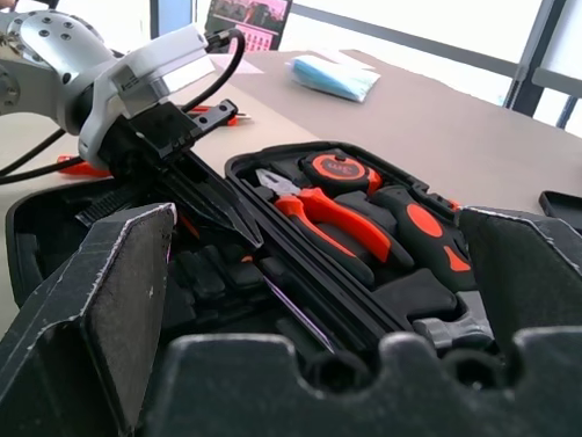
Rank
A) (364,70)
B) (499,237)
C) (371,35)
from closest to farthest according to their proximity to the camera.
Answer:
(499,237) < (364,70) < (371,35)

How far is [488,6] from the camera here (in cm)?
91.3

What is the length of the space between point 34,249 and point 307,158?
0.735 feet

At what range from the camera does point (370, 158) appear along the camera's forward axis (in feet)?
1.336

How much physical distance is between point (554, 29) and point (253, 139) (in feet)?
2.368

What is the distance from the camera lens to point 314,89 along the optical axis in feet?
2.216

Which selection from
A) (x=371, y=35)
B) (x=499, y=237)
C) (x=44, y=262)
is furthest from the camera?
(x=371, y=35)

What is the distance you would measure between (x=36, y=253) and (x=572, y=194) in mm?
489

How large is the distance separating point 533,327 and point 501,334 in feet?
0.039

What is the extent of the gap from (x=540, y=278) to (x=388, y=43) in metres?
1.072

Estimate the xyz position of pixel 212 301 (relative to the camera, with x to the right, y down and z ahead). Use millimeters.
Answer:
(-41, 44, 243)

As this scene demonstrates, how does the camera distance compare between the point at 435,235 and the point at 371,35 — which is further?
the point at 371,35

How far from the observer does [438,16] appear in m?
0.974

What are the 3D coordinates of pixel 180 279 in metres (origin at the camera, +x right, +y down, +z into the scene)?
(-0.061, 0.034, 0.254)

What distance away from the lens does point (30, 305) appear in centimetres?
6.2

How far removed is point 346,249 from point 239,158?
140 mm

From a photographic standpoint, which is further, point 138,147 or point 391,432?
point 138,147

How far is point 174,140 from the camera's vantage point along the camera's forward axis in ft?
0.841

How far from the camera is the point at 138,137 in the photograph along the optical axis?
25.4 cm

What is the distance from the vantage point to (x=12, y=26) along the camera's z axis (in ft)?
0.864

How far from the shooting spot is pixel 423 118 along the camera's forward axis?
0.627 metres

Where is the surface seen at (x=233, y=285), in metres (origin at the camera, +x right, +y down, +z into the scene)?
(-0.031, 0.036, 0.251)

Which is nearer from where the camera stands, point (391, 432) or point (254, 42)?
point (391, 432)
